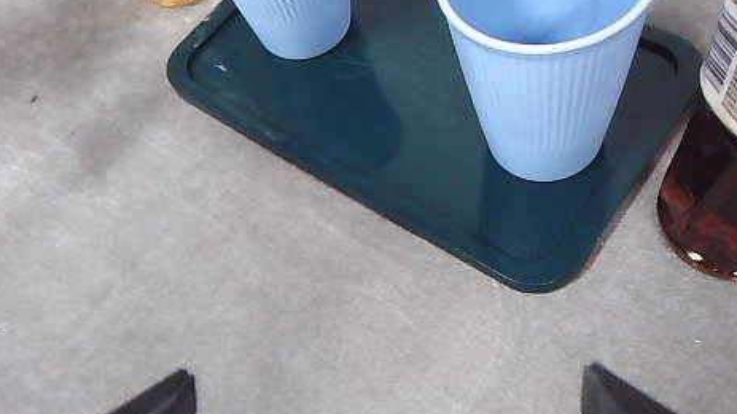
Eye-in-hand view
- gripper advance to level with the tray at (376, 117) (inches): 10.9
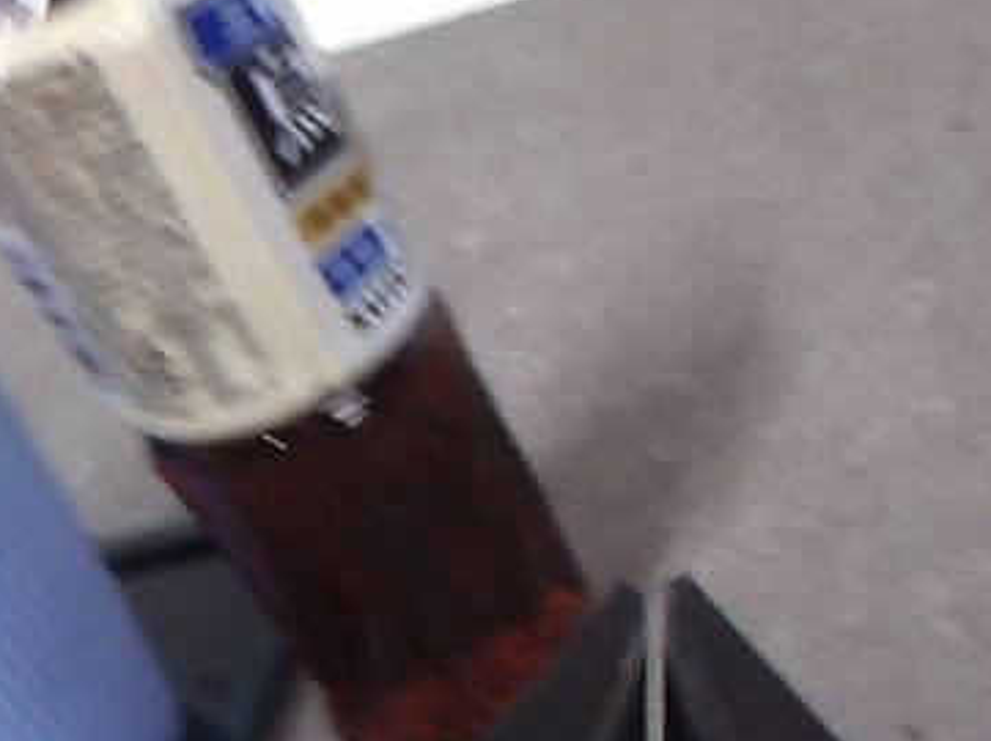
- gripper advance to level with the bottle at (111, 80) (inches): 2.9
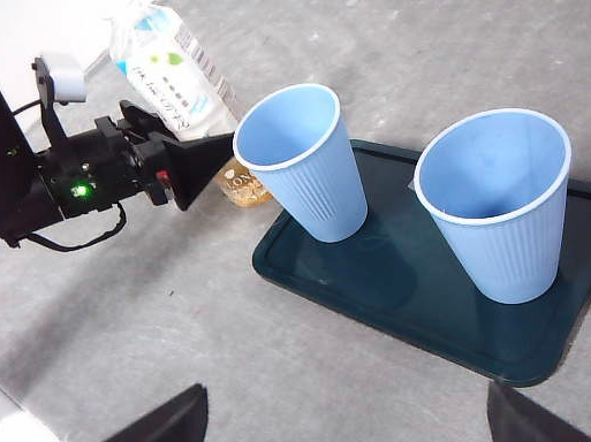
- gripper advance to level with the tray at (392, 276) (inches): 10.6
